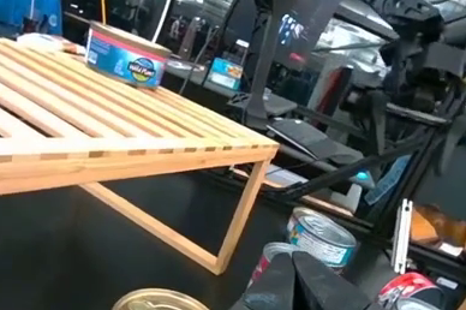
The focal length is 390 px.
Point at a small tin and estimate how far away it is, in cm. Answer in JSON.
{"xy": [318, 237], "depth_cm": 48.4}
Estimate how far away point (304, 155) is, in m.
0.821
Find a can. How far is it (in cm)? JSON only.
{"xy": [126, 57], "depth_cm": 32.8}
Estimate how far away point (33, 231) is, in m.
0.387
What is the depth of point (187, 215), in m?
0.562
